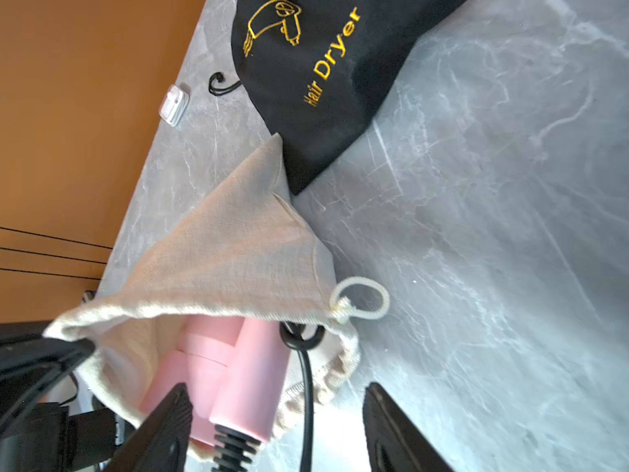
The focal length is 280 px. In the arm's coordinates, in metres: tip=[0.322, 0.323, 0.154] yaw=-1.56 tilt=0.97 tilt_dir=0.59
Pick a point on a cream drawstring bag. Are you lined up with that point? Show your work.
Cream drawstring bag: at (242, 261)
Spot straight below the gripper: (397, 365)
Error right in the image ≈ -0.049 m
Error up in the image ≈ 0.058 m
Image right, in the arm's axes = (cos(yaw), sin(yaw)) = (cos(-1.56), sin(-1.56)) = (0.011, -1.000)
Image up, in the arm's axes = (-sin(yaw), cos(yaw)) = (1.000, 0.011)
Move = error right × image right + error up × image up = -0.049 × (0.011, -1.000) + 0.058 × (1.000, 0.011) = (0.057, 0.050) m
Target = tip + move = (0.322, 0.323) + (0.057, 0.050) = (0.379, 0.373) m
Length of the move = √(0.057² + 0.050²) = 0.076 m
Lined up (within 0.02 m)? 0.076 ≥ 0.02, so no
